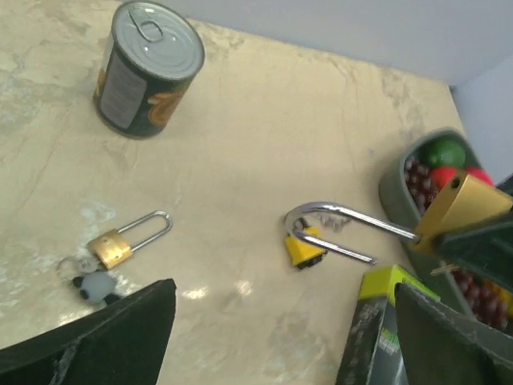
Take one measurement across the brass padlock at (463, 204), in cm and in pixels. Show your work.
True span ≈ 5.5 cm
Opposite edges: (416, 233), (494, 187)
Apparent span = √((494 − 416)² + (233 − 187)²) = 91 px
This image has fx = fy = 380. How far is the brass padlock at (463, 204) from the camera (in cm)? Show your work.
Depth = focal length × true span / apparent span = 380 × 5.5 / 91 = 23.0 cm
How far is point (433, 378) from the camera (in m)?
0.105
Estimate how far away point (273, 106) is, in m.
0.512
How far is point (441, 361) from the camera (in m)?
0.099
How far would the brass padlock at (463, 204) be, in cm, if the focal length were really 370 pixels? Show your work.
Depth = focal length × true span / apparent span = 370 × 5.5 / 91 = 22.4 cm
